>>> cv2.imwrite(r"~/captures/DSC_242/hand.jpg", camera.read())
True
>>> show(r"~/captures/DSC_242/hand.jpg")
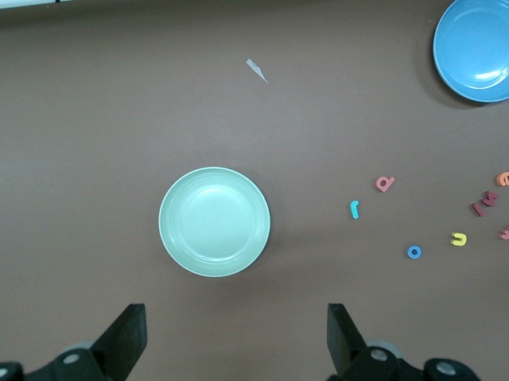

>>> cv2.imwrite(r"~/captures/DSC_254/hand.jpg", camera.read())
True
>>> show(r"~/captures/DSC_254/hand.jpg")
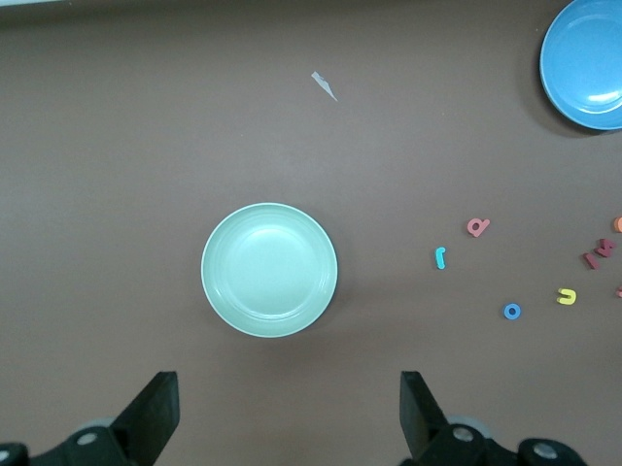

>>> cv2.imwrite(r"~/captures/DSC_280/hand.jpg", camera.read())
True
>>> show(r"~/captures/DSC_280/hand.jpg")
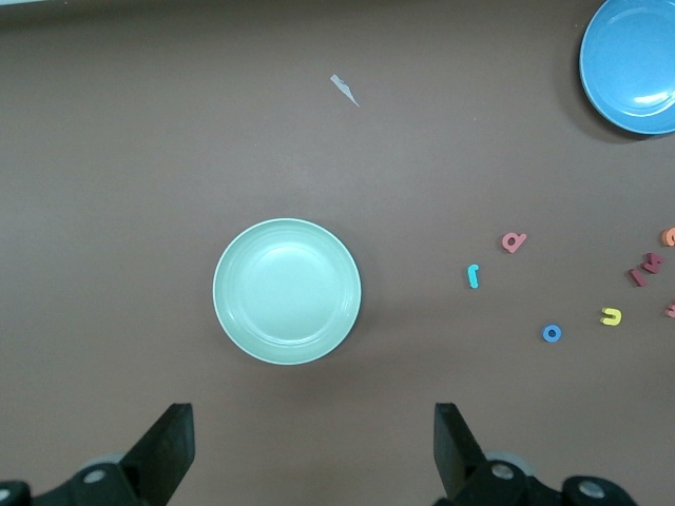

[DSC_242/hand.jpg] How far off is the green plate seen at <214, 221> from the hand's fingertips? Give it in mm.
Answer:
406
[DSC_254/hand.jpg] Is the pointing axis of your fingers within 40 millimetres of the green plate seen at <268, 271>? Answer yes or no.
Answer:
no
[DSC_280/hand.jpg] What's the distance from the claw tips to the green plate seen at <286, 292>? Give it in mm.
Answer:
405
